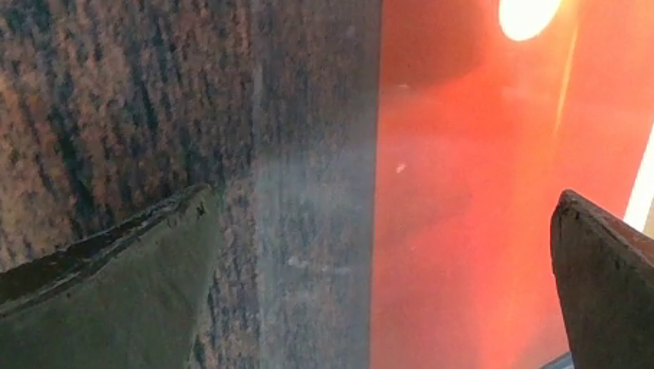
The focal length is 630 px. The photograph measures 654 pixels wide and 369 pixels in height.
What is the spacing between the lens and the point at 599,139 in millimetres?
226

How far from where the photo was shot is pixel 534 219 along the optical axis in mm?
235

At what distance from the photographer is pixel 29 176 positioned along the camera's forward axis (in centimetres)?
13.6

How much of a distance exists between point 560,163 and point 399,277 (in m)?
0.073

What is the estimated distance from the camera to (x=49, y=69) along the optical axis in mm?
126

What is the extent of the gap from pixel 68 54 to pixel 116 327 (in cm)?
5.5

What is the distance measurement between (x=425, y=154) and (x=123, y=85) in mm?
90

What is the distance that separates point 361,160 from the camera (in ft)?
0.579

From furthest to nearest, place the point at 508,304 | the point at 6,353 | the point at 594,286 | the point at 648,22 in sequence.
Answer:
the point at 508,304
the point at 648,22
the point at 594,286
the point at 6,353

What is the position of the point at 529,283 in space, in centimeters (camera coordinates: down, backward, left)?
(4.2, -25.8, -8.5)

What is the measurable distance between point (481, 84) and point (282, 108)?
0.063 metres

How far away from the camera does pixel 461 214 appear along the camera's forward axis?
0.211 meters

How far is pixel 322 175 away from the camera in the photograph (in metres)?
0.173

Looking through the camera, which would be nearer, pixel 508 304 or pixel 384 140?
pixel 384 140

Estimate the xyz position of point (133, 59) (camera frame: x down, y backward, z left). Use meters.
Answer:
(-0.026, -0.132, 0.039)

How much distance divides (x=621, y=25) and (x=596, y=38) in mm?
11

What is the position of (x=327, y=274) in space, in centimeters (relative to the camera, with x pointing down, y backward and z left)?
(2.7, -19.6, -0.1)

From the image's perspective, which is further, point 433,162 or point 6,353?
point 433,162

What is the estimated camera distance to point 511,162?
0.208 meters

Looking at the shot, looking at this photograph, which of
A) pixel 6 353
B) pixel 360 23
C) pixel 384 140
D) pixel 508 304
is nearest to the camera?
pixel 6 353

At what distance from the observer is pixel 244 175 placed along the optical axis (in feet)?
0.529

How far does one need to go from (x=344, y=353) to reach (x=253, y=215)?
7.8cm

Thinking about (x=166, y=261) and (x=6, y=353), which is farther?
(x=166, y=261)
